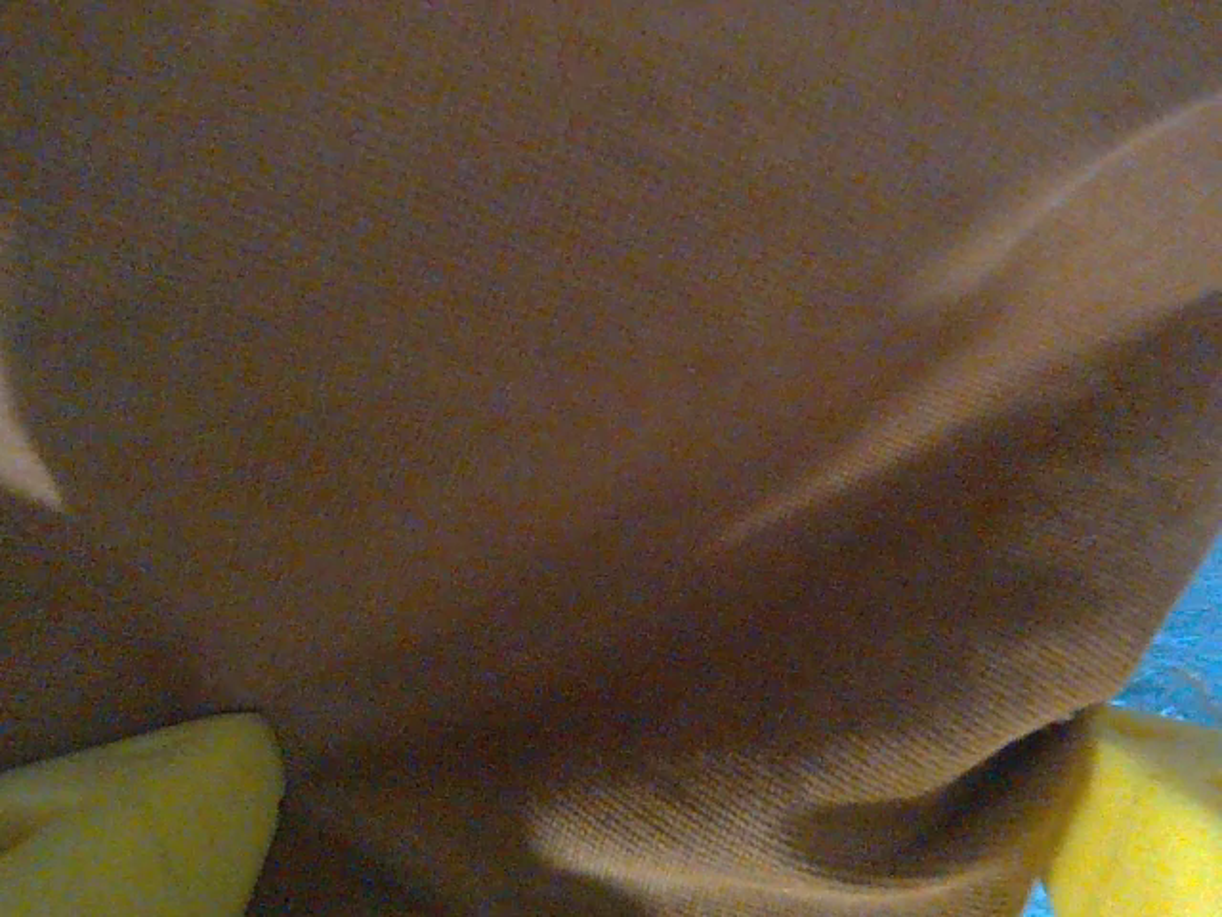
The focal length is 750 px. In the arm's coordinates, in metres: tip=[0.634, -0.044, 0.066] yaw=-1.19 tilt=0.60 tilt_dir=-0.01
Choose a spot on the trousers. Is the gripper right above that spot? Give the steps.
Trousers: pixel (575, 383)
Where the gripper would land: (622, 732)
Gap right in the picture ≈ -0.008 m
Gap up in the picture ≈ 0.045 m
Picture right, in the arm's axes = (cos(yaw), sin(yaw)) = (cos(-1.19), sin(-1.19)) = (0.372, -0.928)
Picture up, in the arm's axes = (-sin(yaw), cos(yaw)) = (0.928, 0.372)
Move = gap right × picture right + gap up × picture up = -0.008 × (0.372, -0.928) + 0.045 × (0.928, 0.372) = (0.039, 0.024) m
Target = tip + move = (0.634, -0.044) + (0.039, 0.024) = (0.673, -0.020) m
Distance to move = √(0.039² + 0.024²) = 0.046 m
Lined up (within 0.02 m)? 0.046 ≥ 0.02, so no
